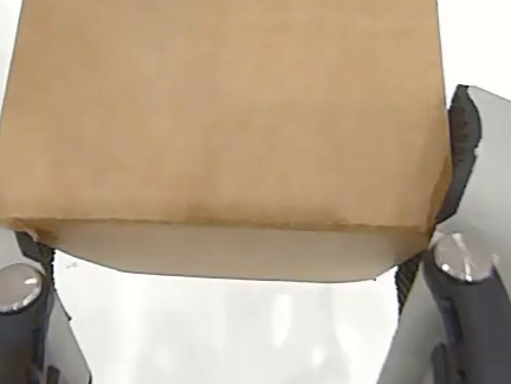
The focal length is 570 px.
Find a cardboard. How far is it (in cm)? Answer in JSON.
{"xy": [226, 96], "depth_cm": 10.1}
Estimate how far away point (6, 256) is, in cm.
9.2
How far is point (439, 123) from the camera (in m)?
0.100
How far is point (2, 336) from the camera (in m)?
0.080
